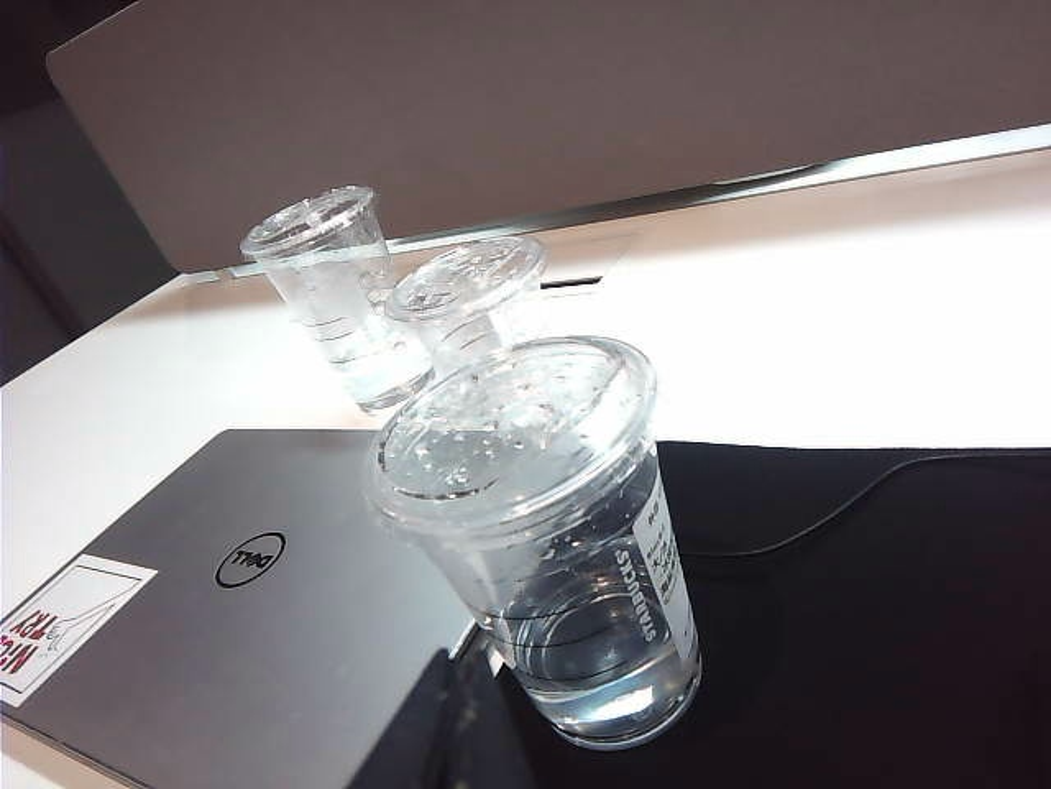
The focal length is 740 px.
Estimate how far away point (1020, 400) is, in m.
0.332
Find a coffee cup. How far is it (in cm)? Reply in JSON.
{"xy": [542, 526], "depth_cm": 19.6}
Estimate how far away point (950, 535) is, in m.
0.282
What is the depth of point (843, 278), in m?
0.476
